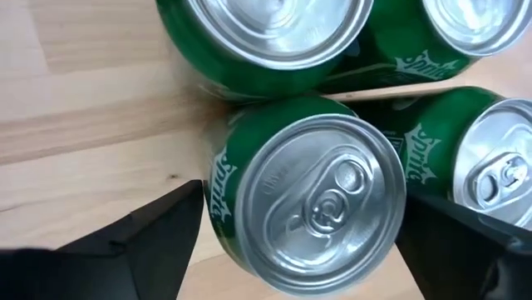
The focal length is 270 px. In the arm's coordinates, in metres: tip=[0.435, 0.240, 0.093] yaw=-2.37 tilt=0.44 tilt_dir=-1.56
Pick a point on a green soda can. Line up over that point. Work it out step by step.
Green soda can: at (457, 132)
Spot straight below the gripper: (289, 196)
Error right in the image ≈ 0.052 m
Error up in the image ≈ 0.026 m
Image right, in the arm's axes = (cos(yaw), sin(yaw)) = (cos(-2.37), sin(-2.37)) = (-0.717, -0.697)
Image up, in the arm's axes = (-sin(yaw), cos(yaw)) = (0.697, -0.717)
Move = error right * image right + error up * image up = 0.052 * (-0.717, -0.697) + 0.026 * (0.697, -0.717) = (-0.019, -0.055) m
Target = tip + move = (0.435, 0.240) + (-0.019, -0.055) = (0.416, 0.185) m
Distance to move = sqrt((-0.019)^2 + (-0.055)^2) = 0.058 m
Already lined up (within 0.02 m)? 0.058 >= 0.02, so no
